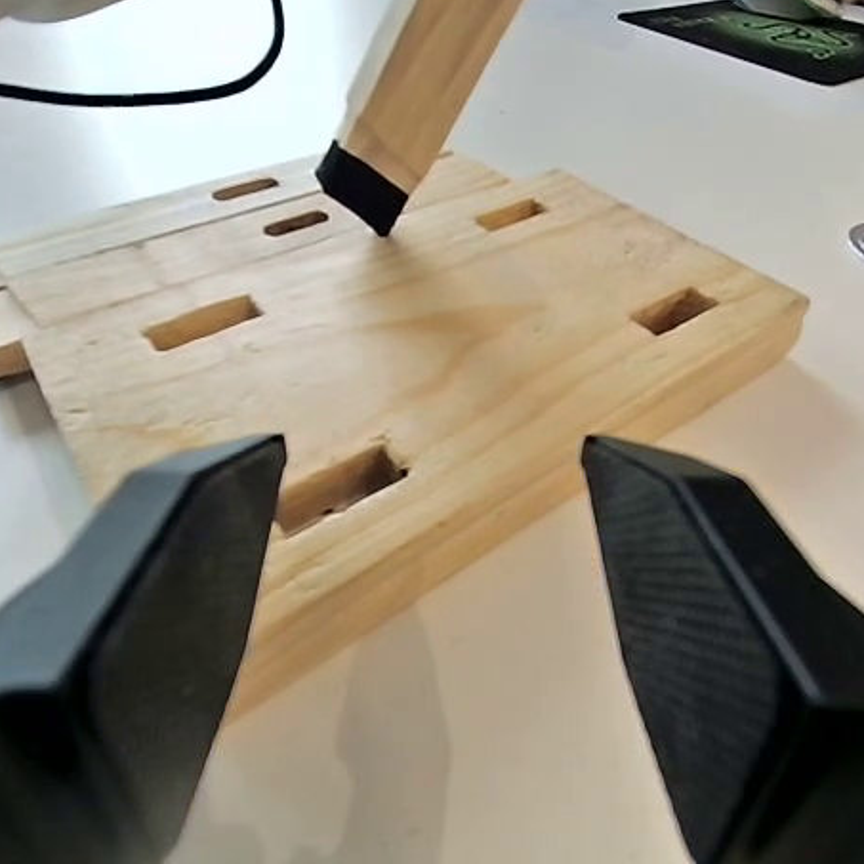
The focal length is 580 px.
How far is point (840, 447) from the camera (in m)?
0.194
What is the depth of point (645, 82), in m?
0.464
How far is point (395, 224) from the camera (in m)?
0.239
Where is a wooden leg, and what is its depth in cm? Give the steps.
Location: (456, 0)
Opposite edges: (374, 40), (470, 94)
Apparent span = √((470 − 374)² + (94 − 40)²) = 110 px
Physical span ≈ 3.7 cm
Distance from the camera = focal length × physical span ÷ apparent span = 580 × 3.7 ÷ 110 = 19.5 cm
